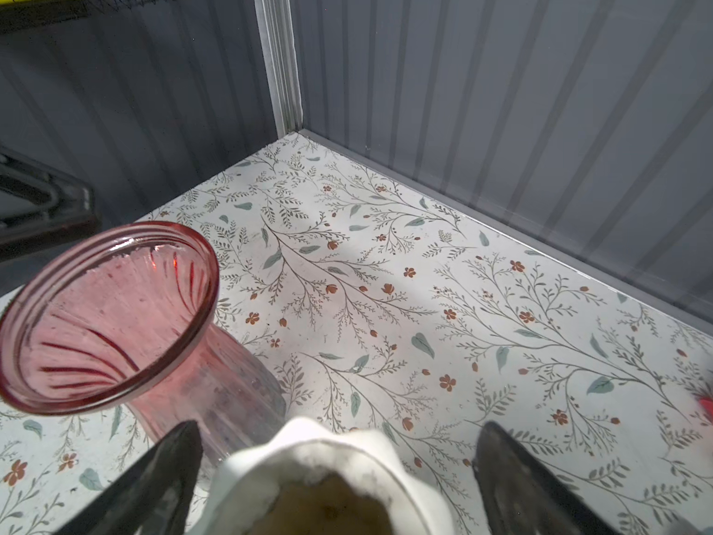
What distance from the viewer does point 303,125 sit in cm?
71.0

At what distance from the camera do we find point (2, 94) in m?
0.353

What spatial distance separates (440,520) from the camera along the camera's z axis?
7.6 centimetres

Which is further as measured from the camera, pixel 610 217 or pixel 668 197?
pixel 610 217

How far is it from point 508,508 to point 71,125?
609 mm

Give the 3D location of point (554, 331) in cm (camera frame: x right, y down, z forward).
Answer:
(22.9, 6.9, 38.0)

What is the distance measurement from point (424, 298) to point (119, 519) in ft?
1.215

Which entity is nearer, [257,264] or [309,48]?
[257,264]

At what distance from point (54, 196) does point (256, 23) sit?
578 millimetres

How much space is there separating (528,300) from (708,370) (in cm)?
17.6

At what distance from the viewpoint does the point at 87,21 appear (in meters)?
0.381

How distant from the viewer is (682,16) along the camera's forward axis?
0.289 m

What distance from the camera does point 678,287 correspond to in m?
0.415

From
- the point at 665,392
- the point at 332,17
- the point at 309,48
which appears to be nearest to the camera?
the point at 665,392

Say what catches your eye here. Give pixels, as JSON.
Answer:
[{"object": "white ribbed vase", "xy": [319, 472]}, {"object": "pink glass vase", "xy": [102, 317]}]

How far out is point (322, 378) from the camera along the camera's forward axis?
0.340 m

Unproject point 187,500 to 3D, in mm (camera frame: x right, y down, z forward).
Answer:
(-45, 58, 82)

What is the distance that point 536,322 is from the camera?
0.387 meters
